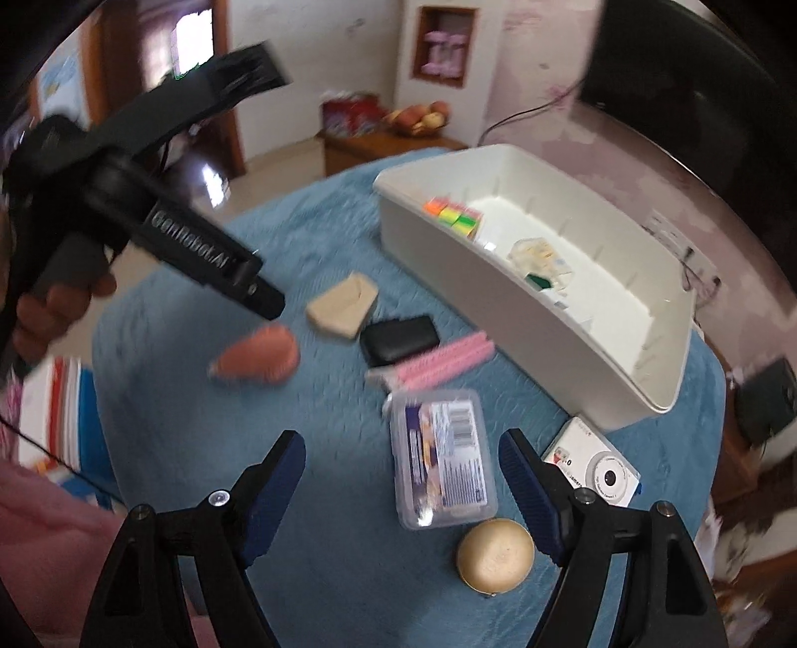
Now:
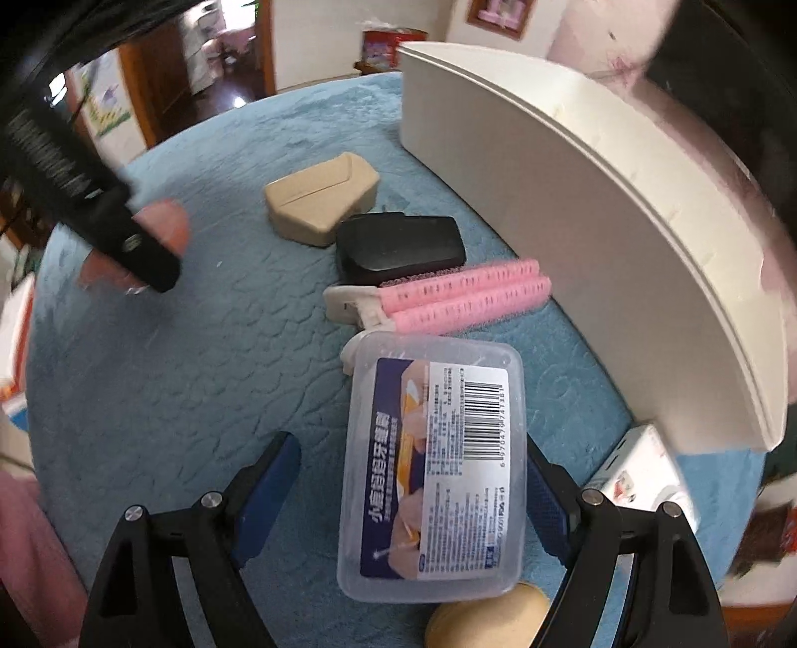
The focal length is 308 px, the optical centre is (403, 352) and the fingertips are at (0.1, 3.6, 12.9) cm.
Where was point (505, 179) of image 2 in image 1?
[458, 281]
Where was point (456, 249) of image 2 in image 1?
[433, 336]
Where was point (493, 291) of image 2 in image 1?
[459, 357]
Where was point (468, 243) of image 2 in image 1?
[441, 325]
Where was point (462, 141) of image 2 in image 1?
[428, 256]
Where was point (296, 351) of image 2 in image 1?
[351, 408]
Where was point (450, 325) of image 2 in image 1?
[437, 381]
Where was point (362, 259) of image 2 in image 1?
[381, 352]
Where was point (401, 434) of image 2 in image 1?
[423, 440]
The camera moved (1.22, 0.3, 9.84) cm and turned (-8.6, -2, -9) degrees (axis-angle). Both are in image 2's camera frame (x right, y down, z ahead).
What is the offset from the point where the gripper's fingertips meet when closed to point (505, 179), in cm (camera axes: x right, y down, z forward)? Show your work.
Match in image 1: (458, 281)
Lens distortion: too large to triangulate
Estimated depth ~ 13.4 cm
Right of the camera ~ 5.2 cm
Down from the camera ~ -8.9 cm
From the fingertips = (right, down, depth) - fingertips = (5.2, -8.9, 13.4) - (0.1, 3.6, 12.9) = (5.1, -12.5, 0.5) cm
Between the fingers? no
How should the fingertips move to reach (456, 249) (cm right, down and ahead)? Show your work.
Match in image 1: (433, 336)
Lens distortion: too large to triangulate
Estimated depth ~ 13.4 cm
Right of the camera ~ 2.4 cm
Down from the camera ~ -4.7 cm
From the fingertips = (right, down, depth) - fingertips = (2.4, -4.7, 13.4) - (0.1, 3.6, 12.9) = (2.3, -8.3, 0.5) cm
Between the fingers? no
